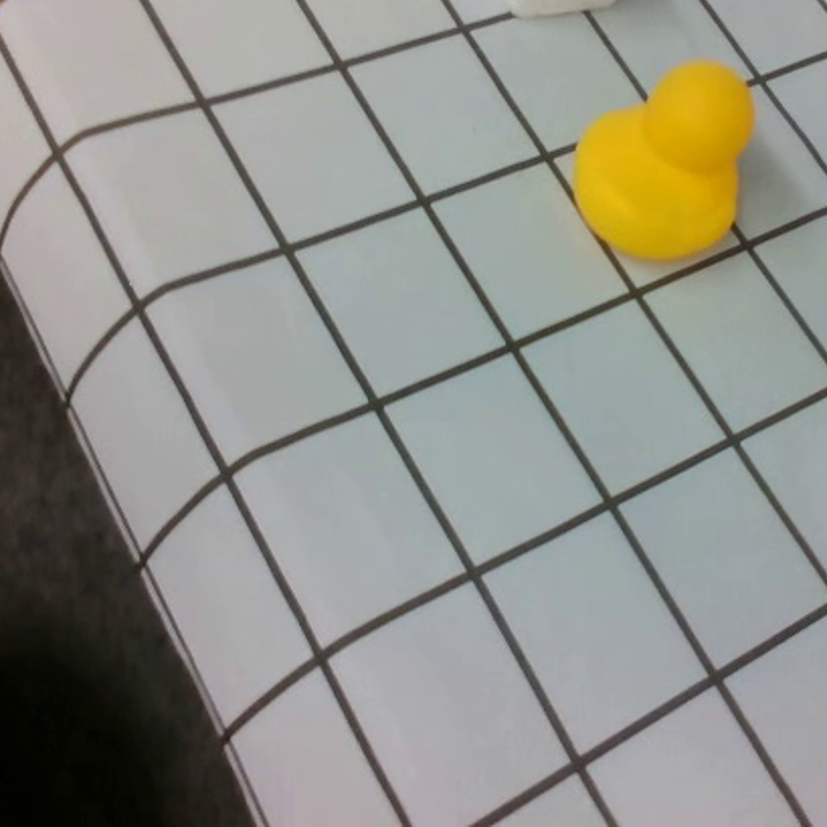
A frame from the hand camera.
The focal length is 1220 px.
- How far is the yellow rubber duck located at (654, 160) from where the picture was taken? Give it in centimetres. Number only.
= 32.7
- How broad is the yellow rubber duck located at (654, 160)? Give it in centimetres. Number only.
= 4.3
